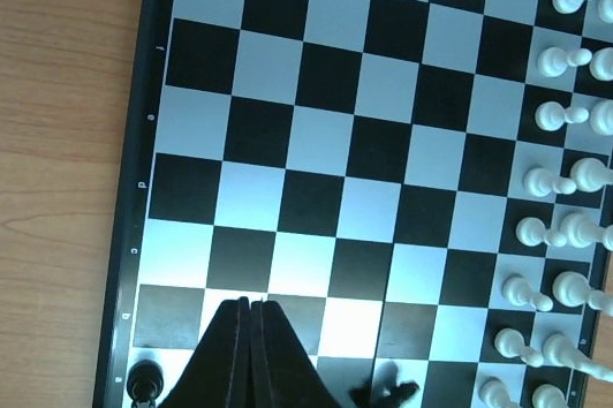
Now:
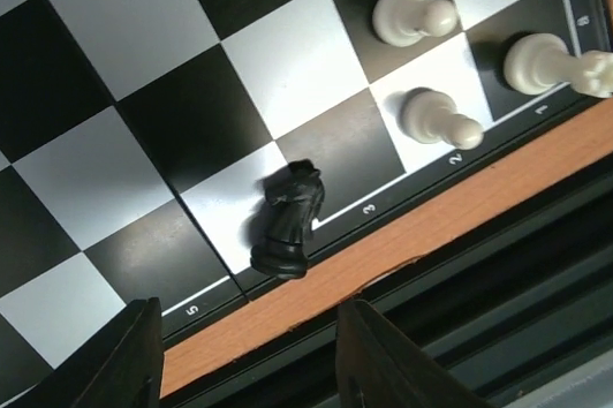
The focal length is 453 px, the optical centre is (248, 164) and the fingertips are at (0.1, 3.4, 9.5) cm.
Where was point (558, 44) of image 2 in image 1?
[562, 397]
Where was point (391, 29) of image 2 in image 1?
[504, 346]
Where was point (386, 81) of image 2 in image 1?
[485, 365]
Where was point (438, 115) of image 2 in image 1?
[503, 397]
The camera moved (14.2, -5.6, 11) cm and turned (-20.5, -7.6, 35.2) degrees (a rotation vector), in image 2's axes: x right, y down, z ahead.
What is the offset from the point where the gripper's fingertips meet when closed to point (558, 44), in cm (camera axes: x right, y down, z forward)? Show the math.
In image 1: (562, 397)
Lens distortion: small
Corrected for the turn = (562, 397) rotated by (20.5, 7.6, -35.2) degrees = (680, -8)
Disparity in x = 680 - 558 = 122 px
Pixels from centre = 680 - 248 = 432 px
Depth = (focal length * move right - pixels from centre * move ahead) / disparity = (453 * 14.2 - 432 * 11) / 122 = (6432.6 - 4752) / 122 = 1680.6 / 122 = 13.8 cm
Right of the camera ~ 9.6 cm
Down from the camera ~ -3.7 cm
From the fingertips = (right, down, depth) - fingertips = (9.6, -3.7, 13.8) - (0.1, 3.4, 9.5) = (9.5, -7.1, 4.3) cm
Would the fingertips close on that exact spot? no
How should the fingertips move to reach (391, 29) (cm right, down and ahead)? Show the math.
In image 1: (504, 346)
Lens distortion: small
Corrected for the turn = (504, 346) rotated by (20.5, 7.6, -35.2) degrees = (598, -17)
Disparity in x = 598 - 391 = 207 px
Pixels from centre = 598 - 248 = 350 px
Depth = (focal length * move right - pixels from centre * move ahead) / disparity = (453 * 14.2 - 350 * 11) / 207 = (6432.6 - 3850) / 207 = 2582.6 / 207 = 12.5 cm
Right of the camera = (x - centre x) * depth / focal length = (391 - 248) * 12.5 / 453 = 3.9 cm
Down from the camera = (y - centre y) * depth / focal length = (29 - 164) * 12.5 / 453 = -3.7 cm
From the fingertips = (right, down, depth) - fingertips = (3.9, -3.7, 12.5) - (0.1, 3.4, 9.5) = (3.8, -7.1, 3.0) cm
Would the fingertips close on that exact spot? no
